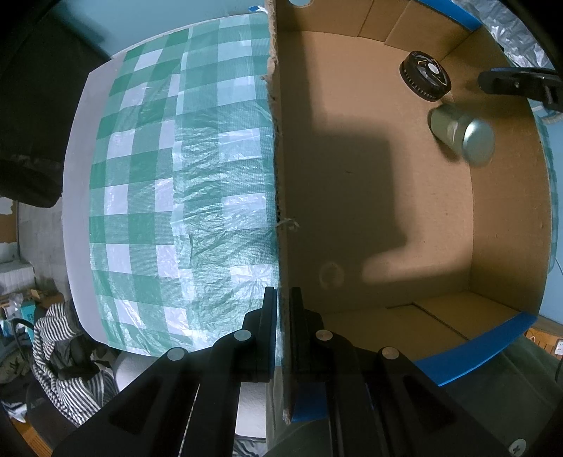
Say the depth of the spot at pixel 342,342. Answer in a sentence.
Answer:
From where the picture was taken, the spot at pixel 342,342 is about 0.071 m away.
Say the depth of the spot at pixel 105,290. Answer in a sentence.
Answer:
From where the picture was taken, the spot at pixel 105,290 is about 0.176 m away.
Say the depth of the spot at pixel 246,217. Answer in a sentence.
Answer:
From where the picture was taken, the spot at pixel 246,217 is about 0.172 m away.
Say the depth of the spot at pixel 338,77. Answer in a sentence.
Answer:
From where the picture was taken, the spot at pixel 338,77 is about 0.160 m away.
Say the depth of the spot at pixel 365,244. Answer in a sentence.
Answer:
From where the picture was taken, the spot at pixel 365,244 is about 0.172 m away.
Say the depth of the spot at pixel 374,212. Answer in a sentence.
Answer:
From where the picture was taken, the spot at pixel 374,212 is about 0.170 m away.
